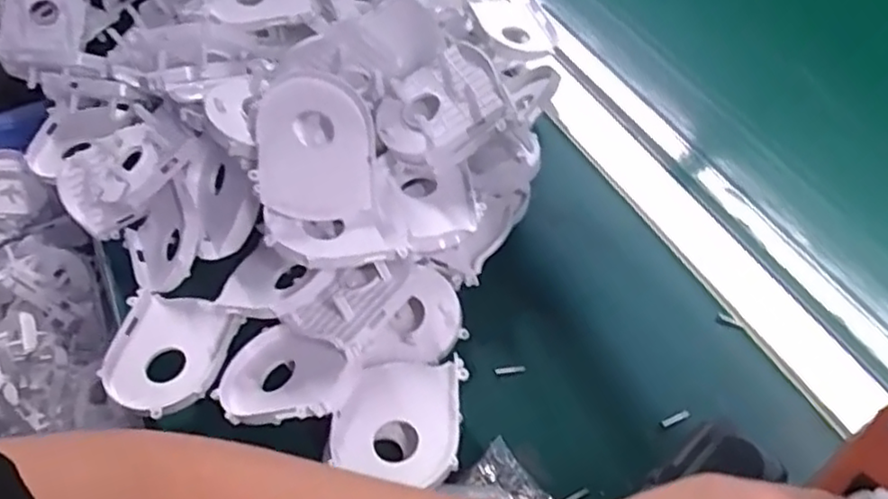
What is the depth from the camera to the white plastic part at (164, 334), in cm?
40.3
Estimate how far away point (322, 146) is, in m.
0.371
